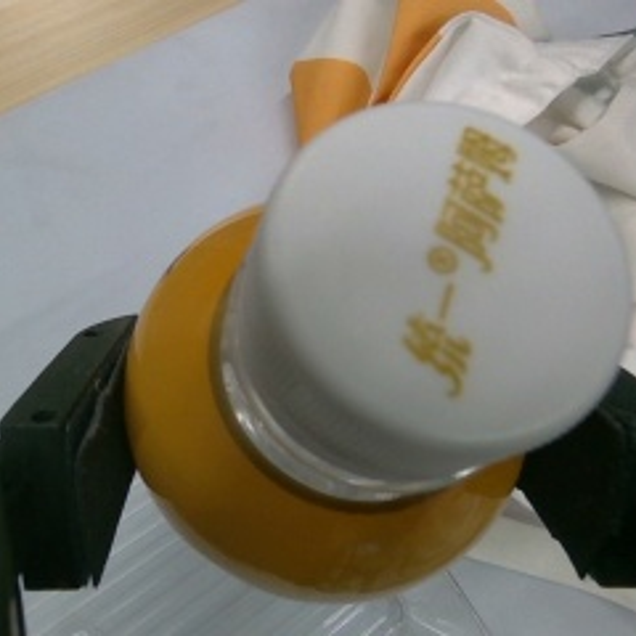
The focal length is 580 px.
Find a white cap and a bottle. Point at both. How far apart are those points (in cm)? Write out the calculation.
White cap: at (427, 316), depth: about 4.5 cm
Bottle: at (380, 332), depth: about 4.5 cm
Gap in the image plane: about 0.4 cm
Depth gap = 4.5 - 4.5 = 0.0 cm
Total distance = sqrt(gap in the image plane^2 + depth gap^2) = sqrt(0.4^2 + 0.0^2) = 0.4 cm
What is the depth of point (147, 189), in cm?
30.8
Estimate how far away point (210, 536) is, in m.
0.076
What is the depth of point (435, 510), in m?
0.075
